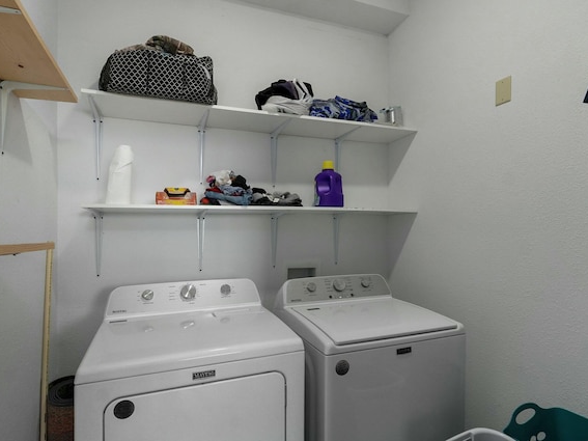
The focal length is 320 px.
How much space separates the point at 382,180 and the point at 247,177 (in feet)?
3.60

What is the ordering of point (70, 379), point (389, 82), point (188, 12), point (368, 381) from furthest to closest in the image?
point (389, 82) → point (188, 12) → point (70, 379) → point (368, 381)

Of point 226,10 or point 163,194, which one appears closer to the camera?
point 163,194

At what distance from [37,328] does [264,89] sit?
178cm

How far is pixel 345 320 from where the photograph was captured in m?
1.55

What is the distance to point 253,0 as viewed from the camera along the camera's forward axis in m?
2.18

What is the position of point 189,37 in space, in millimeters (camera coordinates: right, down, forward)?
(-679, -1181, 2042)

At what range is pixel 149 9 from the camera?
196cm

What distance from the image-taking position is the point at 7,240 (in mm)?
1167

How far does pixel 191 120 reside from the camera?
1951 millimetres

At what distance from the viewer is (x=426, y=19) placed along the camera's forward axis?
2.14 m

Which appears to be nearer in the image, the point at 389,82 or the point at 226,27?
the point at 226,27

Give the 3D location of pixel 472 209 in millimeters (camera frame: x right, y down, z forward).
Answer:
(986, -63, 1786)

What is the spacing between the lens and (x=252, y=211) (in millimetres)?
1996

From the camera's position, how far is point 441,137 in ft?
6.59

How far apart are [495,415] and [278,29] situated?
2706 millimetres

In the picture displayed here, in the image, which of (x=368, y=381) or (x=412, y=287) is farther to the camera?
(x=412, y=287)

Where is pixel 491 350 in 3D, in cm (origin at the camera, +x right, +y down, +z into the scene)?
(102, 67, 168)

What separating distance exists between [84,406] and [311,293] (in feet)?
3.97

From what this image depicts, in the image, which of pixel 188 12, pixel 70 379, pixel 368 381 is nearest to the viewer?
pixel 368 381

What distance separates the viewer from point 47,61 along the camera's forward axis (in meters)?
1.02

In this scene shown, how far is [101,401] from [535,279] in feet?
5.93

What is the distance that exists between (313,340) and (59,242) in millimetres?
1513
